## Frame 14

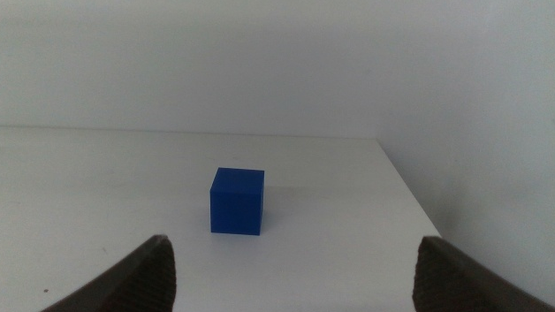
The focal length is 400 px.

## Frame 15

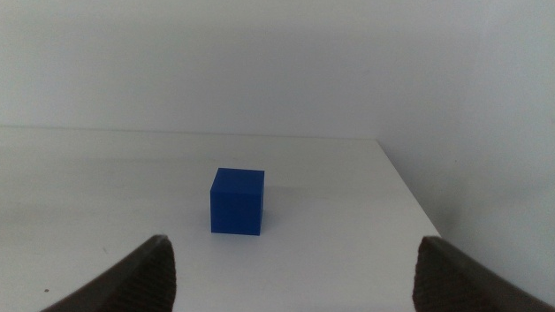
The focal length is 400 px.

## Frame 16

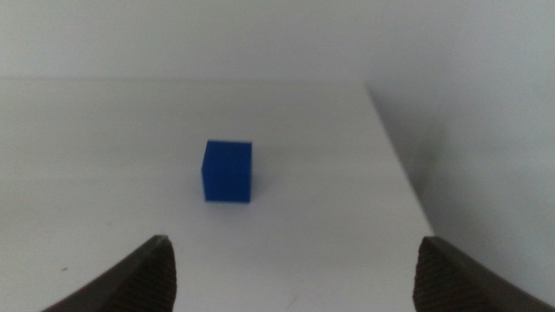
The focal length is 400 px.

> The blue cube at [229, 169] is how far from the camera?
approx. 41.5 cm
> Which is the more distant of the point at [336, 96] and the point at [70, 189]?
the point at [336, 96]
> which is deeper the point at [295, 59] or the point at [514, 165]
the point at [295, 59]
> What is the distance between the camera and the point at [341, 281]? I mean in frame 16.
approx. 38.2 cm
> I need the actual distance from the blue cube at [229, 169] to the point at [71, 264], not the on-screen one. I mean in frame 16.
approx. 17.1 cm
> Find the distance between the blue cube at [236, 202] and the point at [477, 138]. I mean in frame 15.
approx. 42.0 cm
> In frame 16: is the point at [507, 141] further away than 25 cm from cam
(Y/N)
Y
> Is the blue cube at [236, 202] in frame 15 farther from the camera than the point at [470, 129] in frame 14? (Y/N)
N
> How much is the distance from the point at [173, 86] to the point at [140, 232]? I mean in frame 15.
approx. 28.9 cm
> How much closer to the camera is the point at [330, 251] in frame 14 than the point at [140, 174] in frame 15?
10.6 cm
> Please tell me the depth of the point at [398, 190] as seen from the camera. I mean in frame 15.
approx. 53.3 cm
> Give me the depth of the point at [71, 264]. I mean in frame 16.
approx. 37.3 cm
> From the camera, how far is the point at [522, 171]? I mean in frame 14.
approx. 51.6 cm
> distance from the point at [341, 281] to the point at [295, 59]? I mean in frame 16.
approx. 38.3 cm
